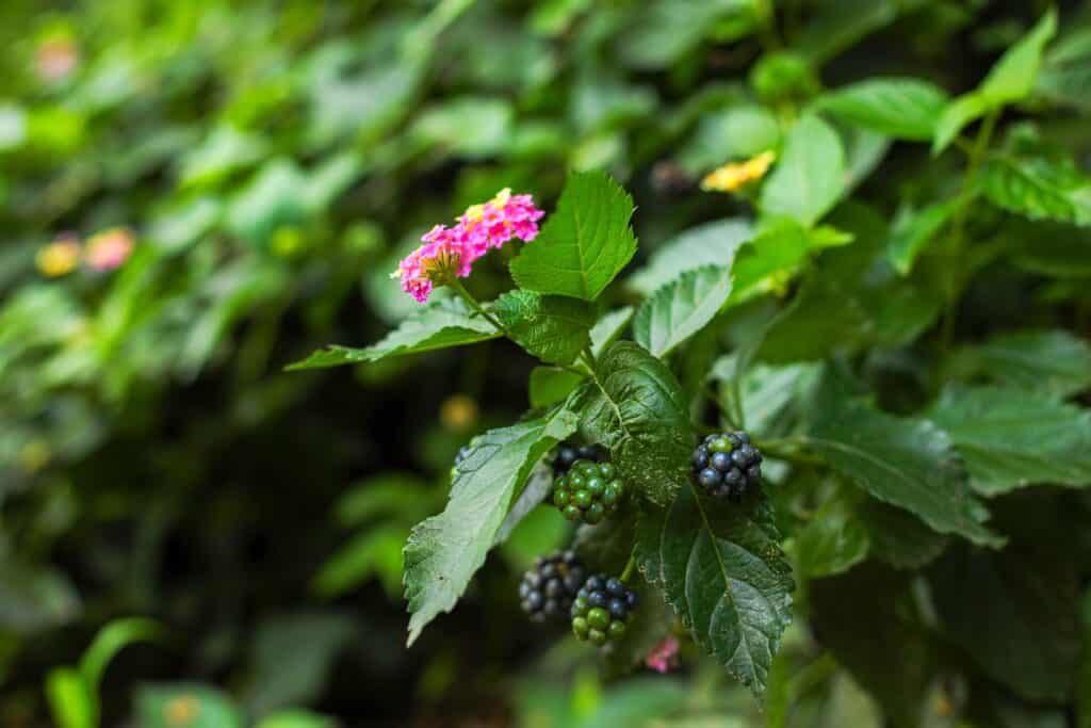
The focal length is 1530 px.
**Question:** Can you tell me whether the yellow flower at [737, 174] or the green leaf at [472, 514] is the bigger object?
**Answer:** The green leaf.

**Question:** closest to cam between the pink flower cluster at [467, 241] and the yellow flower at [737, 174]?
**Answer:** The pink flower cluster.

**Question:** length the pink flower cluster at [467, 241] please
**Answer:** 1.3 inches.

